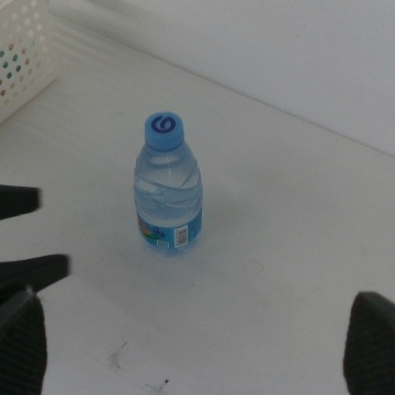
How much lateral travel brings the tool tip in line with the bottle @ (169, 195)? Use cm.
0.7 left
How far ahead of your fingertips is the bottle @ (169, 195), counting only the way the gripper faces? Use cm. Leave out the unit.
29.8
